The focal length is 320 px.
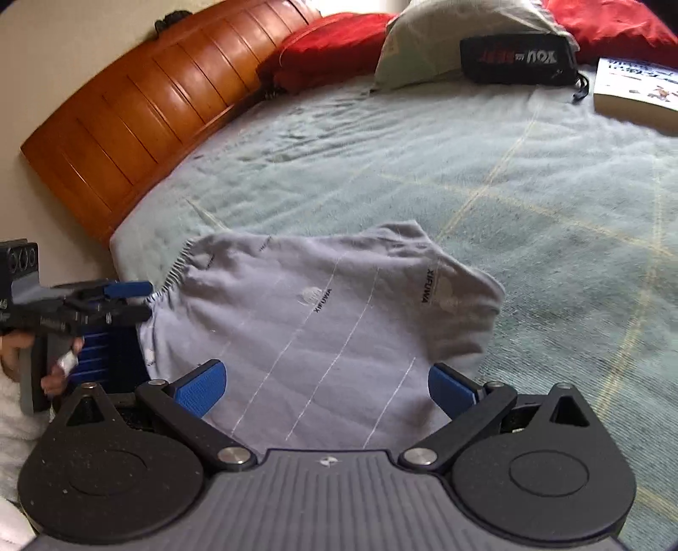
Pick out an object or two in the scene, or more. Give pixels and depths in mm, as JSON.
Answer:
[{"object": "pillow", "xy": [449, 38], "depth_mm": 418}, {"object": "bed", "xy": [530, 190], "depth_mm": 217}, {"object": "grey garment", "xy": [322, 322], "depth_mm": 225}]

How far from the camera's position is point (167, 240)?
517 millimetres

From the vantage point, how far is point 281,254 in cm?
28.7

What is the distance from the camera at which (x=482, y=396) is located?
92 mm

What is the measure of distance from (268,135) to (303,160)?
0.941 feet

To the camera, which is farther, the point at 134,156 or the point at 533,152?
the point at 134,156

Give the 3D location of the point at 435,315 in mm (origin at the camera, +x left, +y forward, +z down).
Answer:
(-65, 186, 15)

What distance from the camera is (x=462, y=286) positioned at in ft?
0.582

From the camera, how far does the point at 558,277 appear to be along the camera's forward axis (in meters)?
0.162

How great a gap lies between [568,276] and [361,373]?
0.486ft

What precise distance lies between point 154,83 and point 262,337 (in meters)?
1.241

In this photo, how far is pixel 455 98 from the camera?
40.5 cm

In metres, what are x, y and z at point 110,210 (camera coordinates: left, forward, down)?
(0.814, 0.942, -0.305)

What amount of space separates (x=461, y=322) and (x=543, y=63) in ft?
1.569

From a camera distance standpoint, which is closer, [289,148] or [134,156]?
[289,148]

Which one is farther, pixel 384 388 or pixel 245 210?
pixel 245 210

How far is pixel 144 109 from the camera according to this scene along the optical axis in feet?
2.968

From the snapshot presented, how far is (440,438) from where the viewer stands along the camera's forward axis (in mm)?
66
